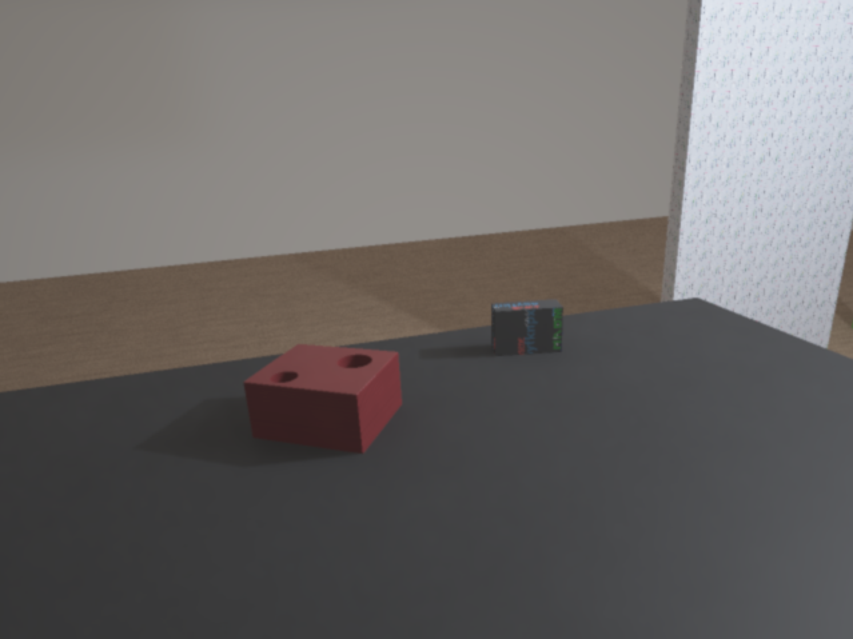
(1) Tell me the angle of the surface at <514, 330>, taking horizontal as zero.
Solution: 90 deg
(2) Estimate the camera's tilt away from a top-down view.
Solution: 71 deg
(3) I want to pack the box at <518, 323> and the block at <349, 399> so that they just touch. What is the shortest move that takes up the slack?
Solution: 165 mm
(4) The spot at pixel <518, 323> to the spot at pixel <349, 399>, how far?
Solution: 281 mm
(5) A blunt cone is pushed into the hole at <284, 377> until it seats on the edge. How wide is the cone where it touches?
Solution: 27 mm
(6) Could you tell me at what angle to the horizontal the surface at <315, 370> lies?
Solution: 0 deg
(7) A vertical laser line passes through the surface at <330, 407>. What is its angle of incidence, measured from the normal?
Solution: 90 deg
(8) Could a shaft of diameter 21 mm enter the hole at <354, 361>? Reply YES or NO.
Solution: YES
